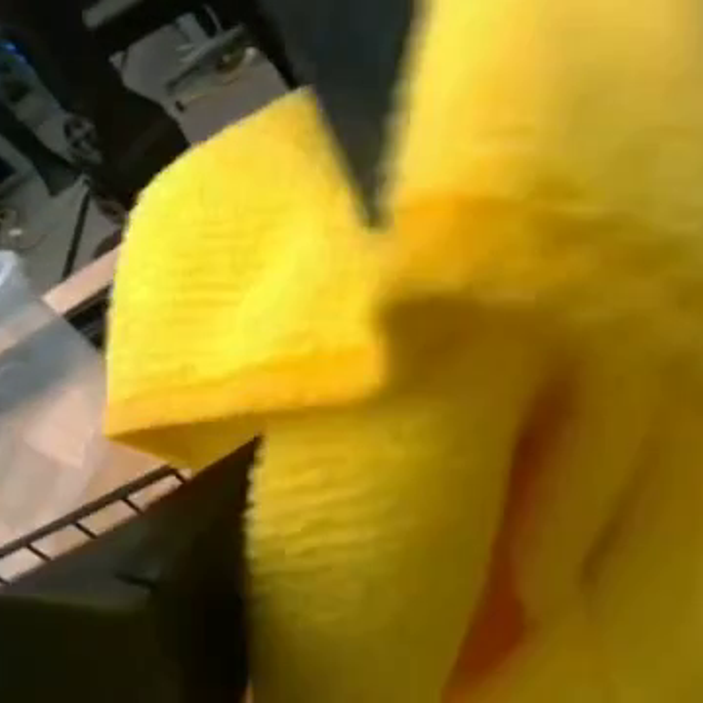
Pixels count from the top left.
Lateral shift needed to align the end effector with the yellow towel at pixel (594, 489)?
Roughly 0.6 in right for the yellow towel.
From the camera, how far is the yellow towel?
Around 2.8 in.
